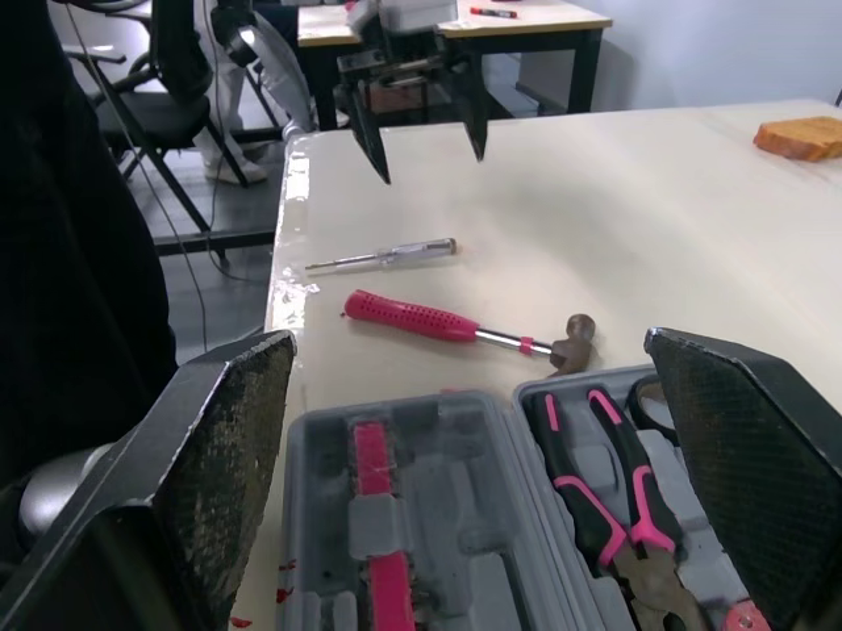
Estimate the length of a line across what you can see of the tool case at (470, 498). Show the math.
Real size ≈ 16.7 cm
Edges: (284, 498), (625, 498)
Size in pixels = 625 - 284 = 341 px
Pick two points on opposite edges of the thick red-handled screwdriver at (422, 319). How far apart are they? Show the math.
Real size ≈ 15.2 cm
Edges: (346, 301), (550, 351)
Size in pixels = sqrt((550 - 346)^2 + (351 - 301)^2) = 210 px
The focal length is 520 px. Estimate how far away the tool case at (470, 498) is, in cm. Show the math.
Distance from the camera = focal length * real size / size in pixels = 520 * 16.7 / 341 = 25.5 cm
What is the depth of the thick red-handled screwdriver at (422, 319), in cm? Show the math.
Distance from the camera = focal length * real size / size in pixels = 520 * 15.2 / 210 = 37.6 cm
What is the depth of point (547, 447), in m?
0.266
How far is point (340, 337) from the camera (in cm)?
37.4
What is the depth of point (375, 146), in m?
0.420
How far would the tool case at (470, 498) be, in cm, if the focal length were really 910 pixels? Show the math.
Distance from the camera = focal length * real size / size in pixels = 910 * 16.7 / 341 = 44.6 cm
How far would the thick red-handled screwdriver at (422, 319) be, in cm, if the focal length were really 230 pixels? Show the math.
Distance from the camera = focal length * real size / size in pixels = 230 * 15.2 / 210 = 16.6 cm
